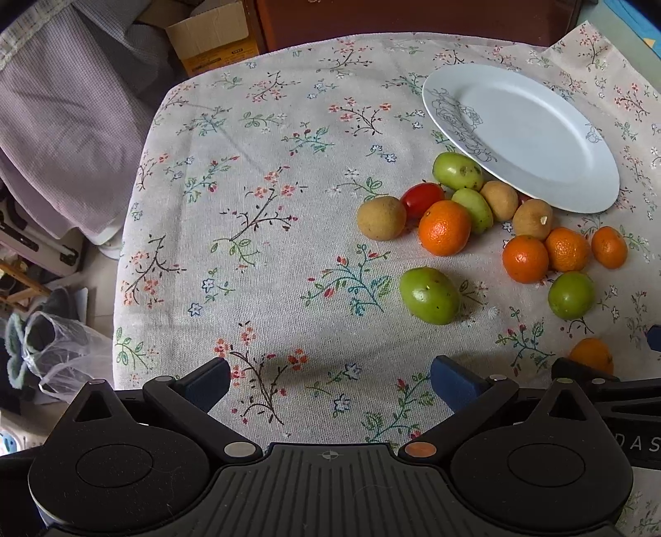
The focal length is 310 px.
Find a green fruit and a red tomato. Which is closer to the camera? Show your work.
Green fruit: pixel (428, 291), depth ≈ 15.1 cm
Red tomato: pixel (421, 196), depth ≈ 18.1 cm
Depths: 15.1 < 18.1
Answer: green fruit
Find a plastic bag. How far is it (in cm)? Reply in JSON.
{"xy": [81, 347], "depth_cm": 39.5}
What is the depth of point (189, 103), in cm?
26.8
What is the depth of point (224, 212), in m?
0.210
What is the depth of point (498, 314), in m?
0.163
